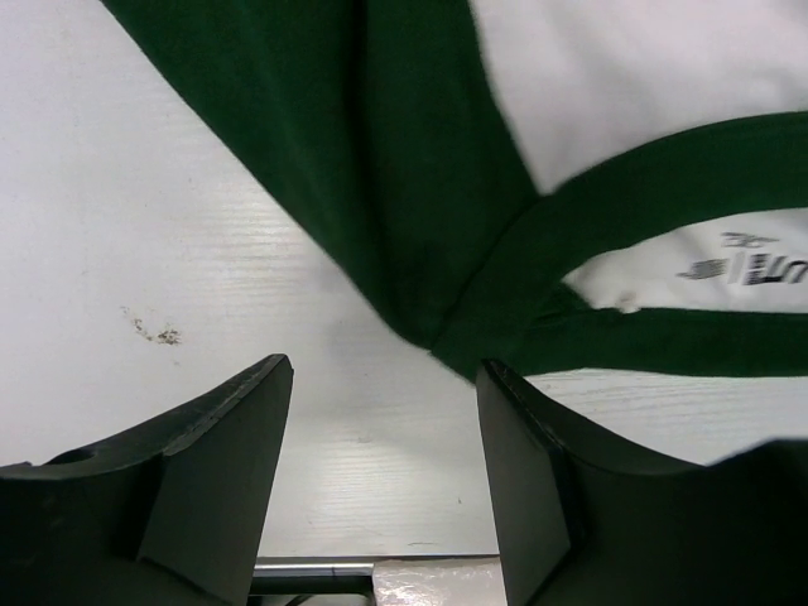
With respect to the gripper tips, the lateral displacement of the t-shirt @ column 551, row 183 is 2 inches to the right.
Along the camera's viewing axis, the t-shirt is 6 inches out.
